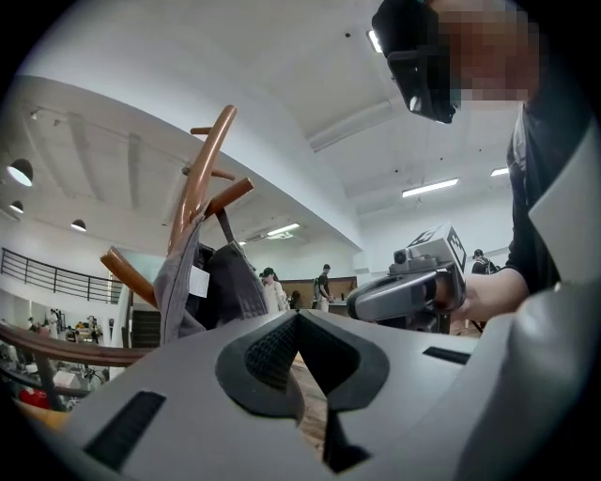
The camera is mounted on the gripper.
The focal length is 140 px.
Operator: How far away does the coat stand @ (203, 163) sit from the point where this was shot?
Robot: roughly 0.6 feet
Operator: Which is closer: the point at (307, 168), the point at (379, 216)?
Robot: the point at (307, 168)
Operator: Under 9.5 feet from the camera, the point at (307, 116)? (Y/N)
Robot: Y
